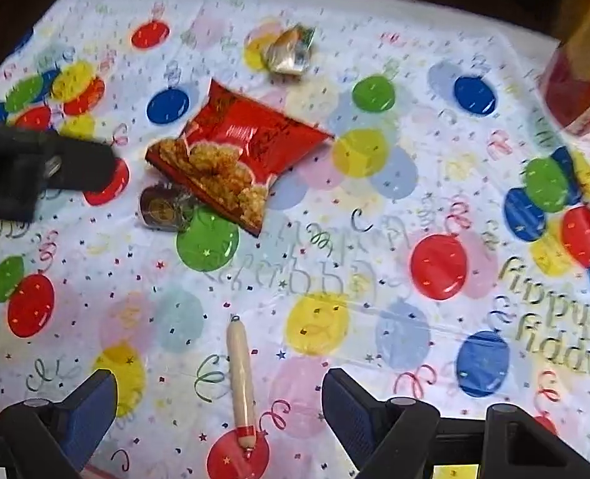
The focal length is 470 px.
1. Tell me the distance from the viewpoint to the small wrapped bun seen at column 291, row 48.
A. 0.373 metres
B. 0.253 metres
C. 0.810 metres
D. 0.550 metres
A.
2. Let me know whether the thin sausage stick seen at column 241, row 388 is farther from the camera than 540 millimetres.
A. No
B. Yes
A.
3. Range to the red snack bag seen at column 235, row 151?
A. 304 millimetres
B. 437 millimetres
A.
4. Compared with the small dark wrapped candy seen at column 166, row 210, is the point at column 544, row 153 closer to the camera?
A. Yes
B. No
B.
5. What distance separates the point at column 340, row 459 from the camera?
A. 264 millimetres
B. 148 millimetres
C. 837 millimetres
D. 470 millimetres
A.
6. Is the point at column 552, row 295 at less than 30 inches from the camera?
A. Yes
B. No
A.
